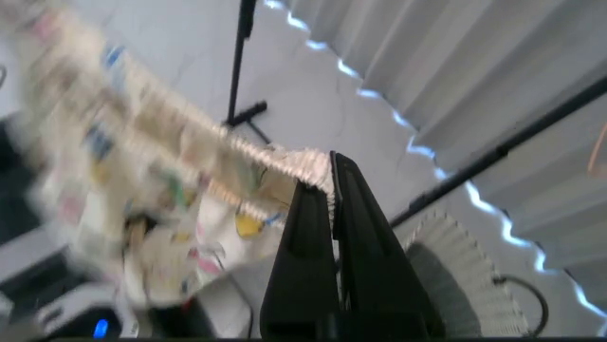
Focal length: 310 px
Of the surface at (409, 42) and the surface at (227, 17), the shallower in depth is the surface at (409, 42).
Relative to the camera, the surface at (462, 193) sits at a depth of 151 centimeters.
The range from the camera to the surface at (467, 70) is 131 centimeters.
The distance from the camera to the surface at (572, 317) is 135 centimeters.
